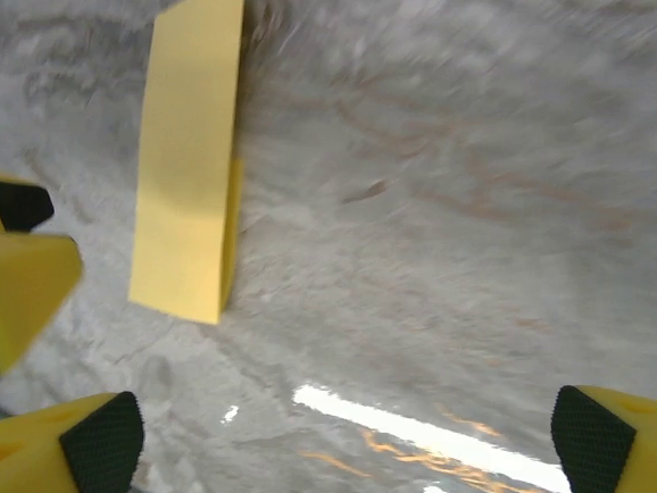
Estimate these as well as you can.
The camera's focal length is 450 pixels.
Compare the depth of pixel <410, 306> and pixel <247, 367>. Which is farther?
pixel <247, 367>
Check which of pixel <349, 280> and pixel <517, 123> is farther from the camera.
pixel <349, 280>
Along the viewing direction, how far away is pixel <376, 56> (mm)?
210
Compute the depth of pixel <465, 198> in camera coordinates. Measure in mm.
186
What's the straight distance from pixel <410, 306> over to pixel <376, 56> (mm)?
119
